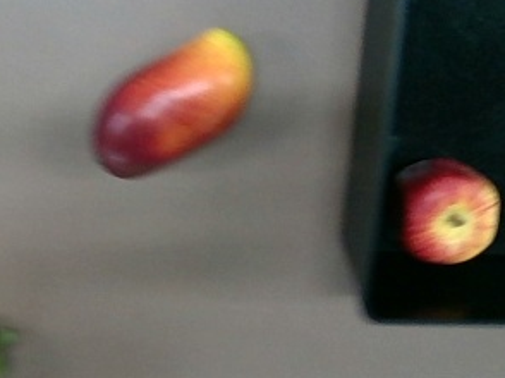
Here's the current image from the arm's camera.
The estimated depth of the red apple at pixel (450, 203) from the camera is 42.6 centimetres.
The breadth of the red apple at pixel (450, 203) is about 6.3 centimetres.
